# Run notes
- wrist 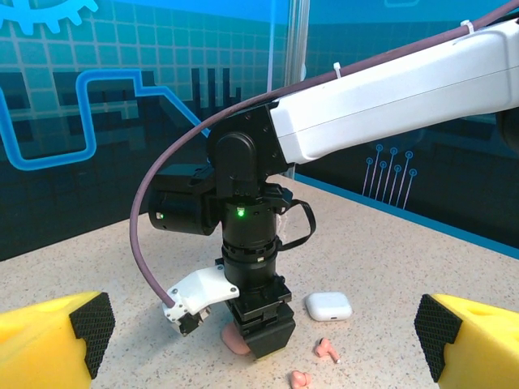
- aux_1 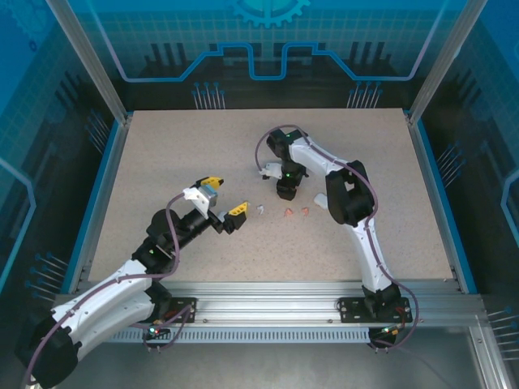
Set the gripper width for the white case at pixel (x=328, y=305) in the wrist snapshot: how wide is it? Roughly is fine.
4 centimeters

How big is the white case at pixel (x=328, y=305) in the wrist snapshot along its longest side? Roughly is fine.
6 centimeters

